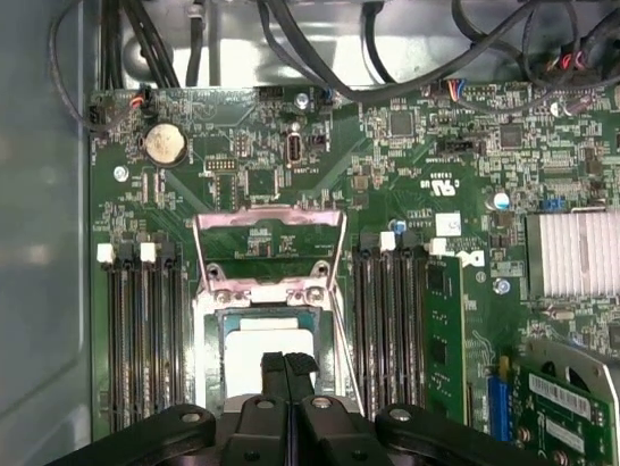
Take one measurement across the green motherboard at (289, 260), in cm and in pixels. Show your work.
True span ≈ 22.5 cm
Edge pixels: (93, 263), (527, 257)
Span in the image = √((527 − 93)² + (263 − 257)²) = 434 px
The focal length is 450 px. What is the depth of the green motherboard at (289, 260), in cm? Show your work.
Depth = focal length × true span / span in the image = 450 × 22.5 / 434 = 23.3 cm
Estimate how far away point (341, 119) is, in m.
0.236
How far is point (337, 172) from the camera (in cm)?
23.4
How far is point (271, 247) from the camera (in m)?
0.231
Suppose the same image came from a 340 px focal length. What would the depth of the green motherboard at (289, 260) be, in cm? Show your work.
Depth = focal length × true span / span in the image = 340 × 22.5 / 434 = 17.6 cm
